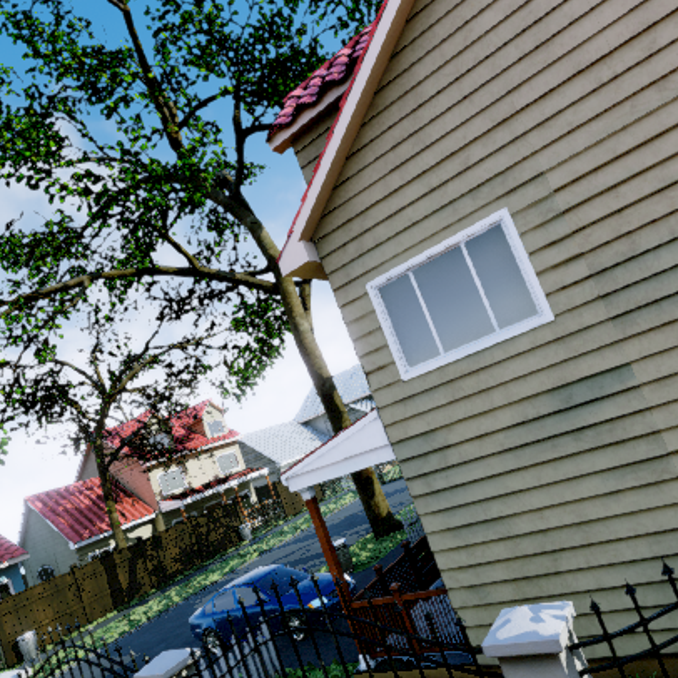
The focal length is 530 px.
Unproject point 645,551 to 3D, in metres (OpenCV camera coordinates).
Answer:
(3.25, 2.28, 5.60)

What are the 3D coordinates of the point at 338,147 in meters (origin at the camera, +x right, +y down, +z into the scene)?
(-0.02, -2.44, 7.08)

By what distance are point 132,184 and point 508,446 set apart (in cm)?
1521

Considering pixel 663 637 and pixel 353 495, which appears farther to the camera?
pixel 353 495

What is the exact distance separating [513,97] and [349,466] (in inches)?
198

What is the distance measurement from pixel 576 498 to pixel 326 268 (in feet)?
14.1

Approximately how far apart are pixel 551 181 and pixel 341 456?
4.39m

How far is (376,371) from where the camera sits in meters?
7.21

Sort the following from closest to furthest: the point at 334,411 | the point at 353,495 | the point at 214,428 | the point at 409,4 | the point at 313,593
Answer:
1. the point at 409,4
2. the point at 313,593
3. the point at 334,411
4. the point at 353,495
5. the point at 214,428

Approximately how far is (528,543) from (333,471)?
2.79 metres

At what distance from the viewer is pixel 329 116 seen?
7970mm

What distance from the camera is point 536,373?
6136 mm

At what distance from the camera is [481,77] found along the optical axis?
6352 mm

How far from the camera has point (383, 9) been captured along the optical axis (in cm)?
666

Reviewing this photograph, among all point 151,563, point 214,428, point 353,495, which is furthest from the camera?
point 214,428

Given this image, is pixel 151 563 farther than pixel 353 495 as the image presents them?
No

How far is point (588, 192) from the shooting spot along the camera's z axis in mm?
5810

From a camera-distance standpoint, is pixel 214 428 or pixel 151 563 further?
pixel 214 428

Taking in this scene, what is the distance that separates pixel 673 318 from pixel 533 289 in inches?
54.7

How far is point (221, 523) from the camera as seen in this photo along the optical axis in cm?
2954

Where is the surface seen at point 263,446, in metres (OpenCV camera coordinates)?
(-6.22, 8.94, 43.01)

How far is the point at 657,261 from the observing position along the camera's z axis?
18.0 ft

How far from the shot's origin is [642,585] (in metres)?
5.63
